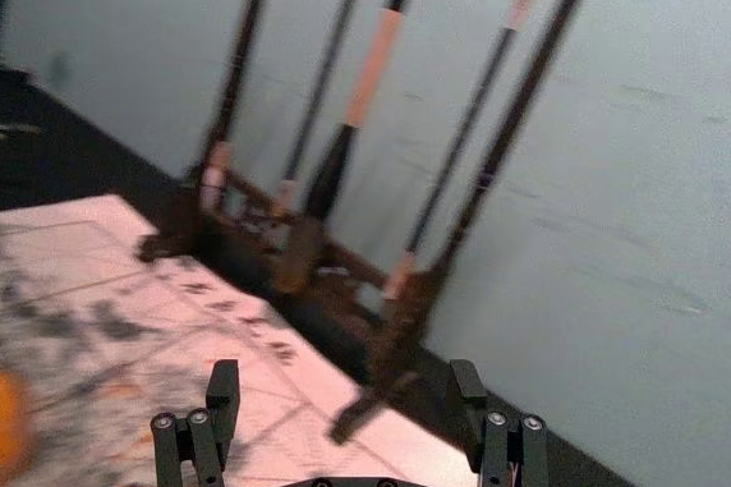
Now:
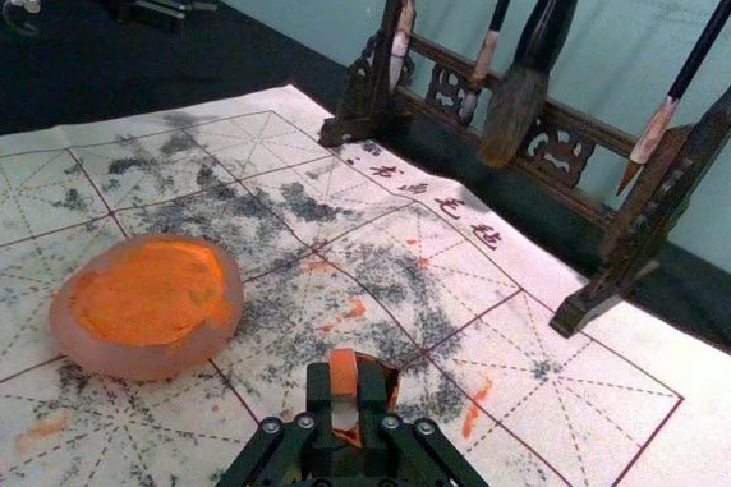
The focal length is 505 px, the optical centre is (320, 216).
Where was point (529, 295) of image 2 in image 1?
[312, 408]
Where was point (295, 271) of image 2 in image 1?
[94, 396]
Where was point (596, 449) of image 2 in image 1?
out of view
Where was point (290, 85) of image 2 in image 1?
[114, 194]
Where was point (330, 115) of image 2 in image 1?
[151, 230]
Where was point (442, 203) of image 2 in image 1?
[246, 321]
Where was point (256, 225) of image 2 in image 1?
[57, 347]
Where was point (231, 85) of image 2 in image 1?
[50, 191]
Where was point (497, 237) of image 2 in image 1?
[291, 353]
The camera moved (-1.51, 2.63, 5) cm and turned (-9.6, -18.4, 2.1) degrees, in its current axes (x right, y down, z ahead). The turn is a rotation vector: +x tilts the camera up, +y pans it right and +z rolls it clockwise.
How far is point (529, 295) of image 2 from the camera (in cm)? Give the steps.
In image 1: (312, 408)
Lens distortion: small
Without the rotation = (312, 408) rotated by (9.6, 18.4, -2.1) degrees = (481, 320)
Disparity in x = 481 - 529 = -48 px
Pixels from centre = 481 - 320 = 161 px
Depth = (focal length × move right - pixels from centre × move ahead) / disparity = (505 × (-1.51) - 161 × 5) / (-48) = (-762.55 - 805) / (-48) = -1567.55 / (-48) = 32.7 cm
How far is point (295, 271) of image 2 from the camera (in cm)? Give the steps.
In image 1: (94, 396)
Lens distortion: small
Without the rotation = (94, 396) rotated by (9.6, 18.4, -2.1) degrees = (279, 299)
Disparity in y = 299 - 271 = 28 px
Pixels from centre = 299 - 216 = 83 px
Depth = (focal length × move down - pixels from centre × move ahead) / disparity = (505 × 2.63 - 83 × 5) / 28 = (1328.15 - 415) / 28 = 913.15 / 28 = 32.6 cm
